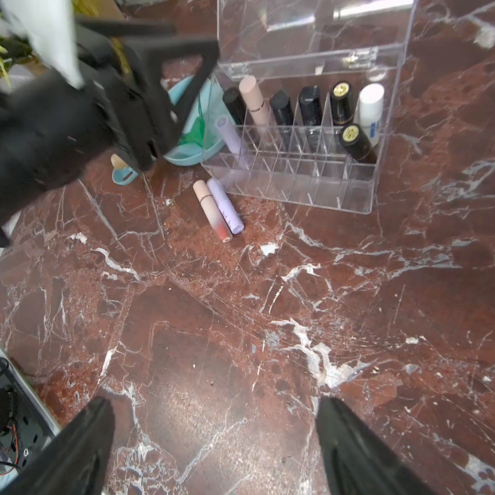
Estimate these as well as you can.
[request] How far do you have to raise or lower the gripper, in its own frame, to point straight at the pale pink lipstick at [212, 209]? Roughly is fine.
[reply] 3 cm down
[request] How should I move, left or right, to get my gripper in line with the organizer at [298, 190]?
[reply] right
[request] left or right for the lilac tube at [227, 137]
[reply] right
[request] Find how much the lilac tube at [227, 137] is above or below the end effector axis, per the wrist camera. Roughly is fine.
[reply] 5 cm up
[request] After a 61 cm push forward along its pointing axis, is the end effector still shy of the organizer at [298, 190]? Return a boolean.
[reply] false
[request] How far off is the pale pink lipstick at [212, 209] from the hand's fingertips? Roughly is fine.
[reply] approximately 28 cm
